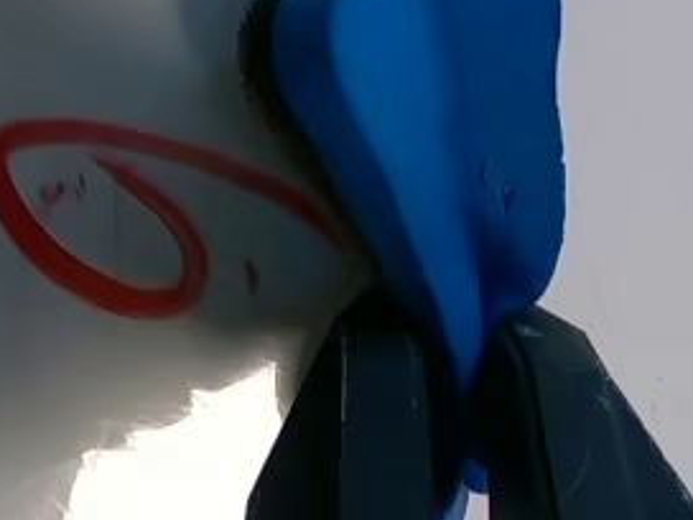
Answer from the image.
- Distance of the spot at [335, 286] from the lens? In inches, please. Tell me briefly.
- Close to 5.5 in.
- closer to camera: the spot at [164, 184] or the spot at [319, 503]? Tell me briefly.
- Looks like the spot at [319, 503].
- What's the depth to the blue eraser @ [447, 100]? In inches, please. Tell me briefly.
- The depth is 4.2 in.
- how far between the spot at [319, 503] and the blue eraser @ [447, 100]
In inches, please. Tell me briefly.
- They're about 1.8 in apart.
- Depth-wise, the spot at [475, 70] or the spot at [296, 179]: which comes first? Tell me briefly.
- The spot at [475, 70] is closest.
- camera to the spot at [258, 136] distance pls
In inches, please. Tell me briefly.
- It's roughly 5.0 in from the lens.
